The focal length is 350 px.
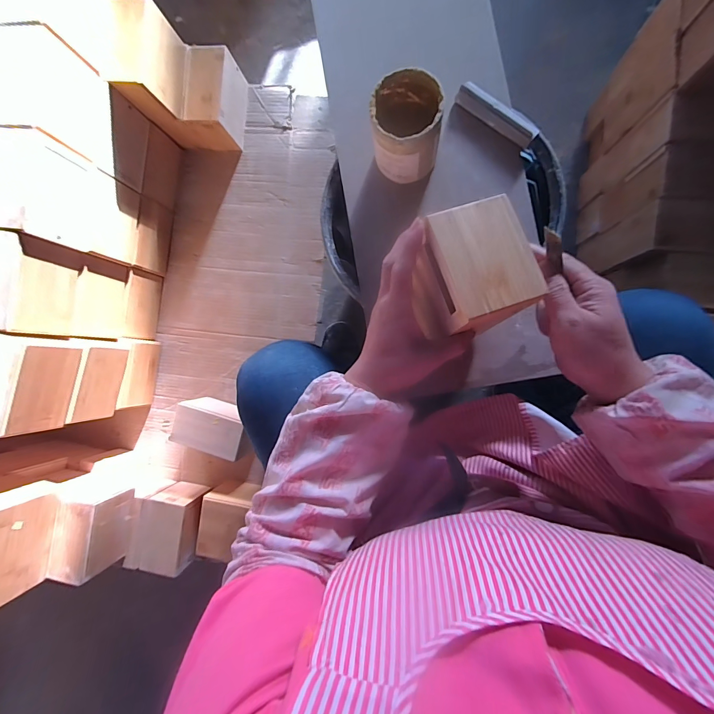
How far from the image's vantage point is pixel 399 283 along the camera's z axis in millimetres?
320

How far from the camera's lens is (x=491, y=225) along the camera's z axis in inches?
12.05

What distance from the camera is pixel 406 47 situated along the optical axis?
46.8cm

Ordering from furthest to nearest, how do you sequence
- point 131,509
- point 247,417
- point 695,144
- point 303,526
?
point 131,509 > point 695,144 > point 247,417 > point 303,526

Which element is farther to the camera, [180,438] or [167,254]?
[167,254]

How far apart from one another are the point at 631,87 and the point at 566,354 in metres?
0.631

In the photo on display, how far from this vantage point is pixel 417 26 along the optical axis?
1.534 ft

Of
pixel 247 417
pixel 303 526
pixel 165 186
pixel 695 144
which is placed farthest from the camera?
pixel 165 186

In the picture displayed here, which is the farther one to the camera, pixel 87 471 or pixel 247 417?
pixel 87 471

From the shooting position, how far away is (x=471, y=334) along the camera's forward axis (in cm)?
36.0

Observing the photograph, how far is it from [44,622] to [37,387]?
3.456 feet

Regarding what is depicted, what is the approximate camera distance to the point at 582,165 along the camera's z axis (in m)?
0.792

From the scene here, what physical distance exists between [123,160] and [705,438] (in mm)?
902

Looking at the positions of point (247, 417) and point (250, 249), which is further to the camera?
point (250, 249)

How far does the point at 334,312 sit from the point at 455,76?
0.531 meters

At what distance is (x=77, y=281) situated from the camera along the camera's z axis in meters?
0.603

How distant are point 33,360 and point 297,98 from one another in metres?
0.717

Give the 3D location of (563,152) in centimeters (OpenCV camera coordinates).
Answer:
(48.0, -47.6, 80.8)

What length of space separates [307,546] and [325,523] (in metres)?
0.026

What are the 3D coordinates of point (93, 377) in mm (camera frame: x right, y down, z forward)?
(-485, 38, 640)

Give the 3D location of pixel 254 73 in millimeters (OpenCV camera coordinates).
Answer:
(-272, -750, 919)

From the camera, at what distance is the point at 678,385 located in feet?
0.901

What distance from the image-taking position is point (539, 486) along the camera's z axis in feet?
1.359
